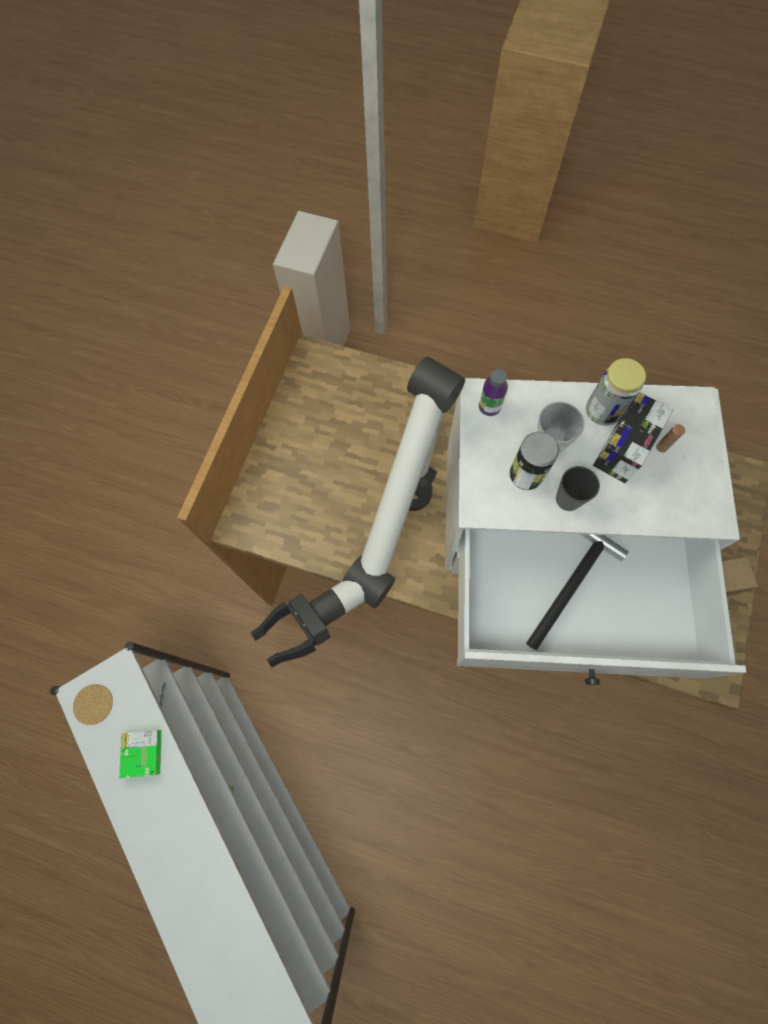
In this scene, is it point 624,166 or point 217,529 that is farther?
point 624,166

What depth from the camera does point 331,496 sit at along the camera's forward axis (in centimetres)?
151.5

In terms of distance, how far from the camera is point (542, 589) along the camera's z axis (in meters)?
1.254

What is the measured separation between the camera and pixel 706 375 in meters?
2.534

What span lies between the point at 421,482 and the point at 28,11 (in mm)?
3915

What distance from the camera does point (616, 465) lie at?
112.3 centimetres

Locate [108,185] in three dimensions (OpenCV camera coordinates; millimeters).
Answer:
(-1323, -1568, 2928)

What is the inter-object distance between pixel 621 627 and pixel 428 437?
55.3 centimetres

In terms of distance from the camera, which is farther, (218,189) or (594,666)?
(218,189)

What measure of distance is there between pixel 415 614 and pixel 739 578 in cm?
112.8

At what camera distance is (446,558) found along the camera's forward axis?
4.641 feet

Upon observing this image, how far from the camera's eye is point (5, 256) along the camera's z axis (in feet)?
9.177

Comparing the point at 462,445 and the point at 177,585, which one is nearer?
the point at 462,445

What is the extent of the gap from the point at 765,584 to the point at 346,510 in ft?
5.542

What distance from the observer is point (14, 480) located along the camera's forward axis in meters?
2.427

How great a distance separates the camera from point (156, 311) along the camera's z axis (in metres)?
2.683

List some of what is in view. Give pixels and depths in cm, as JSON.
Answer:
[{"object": "jar", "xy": [615, 391], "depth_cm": 108.8}, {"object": "box", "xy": [633, 438], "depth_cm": 109.6}]

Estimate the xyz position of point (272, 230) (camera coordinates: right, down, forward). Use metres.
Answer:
(-0.516, -1.303, 2.822)
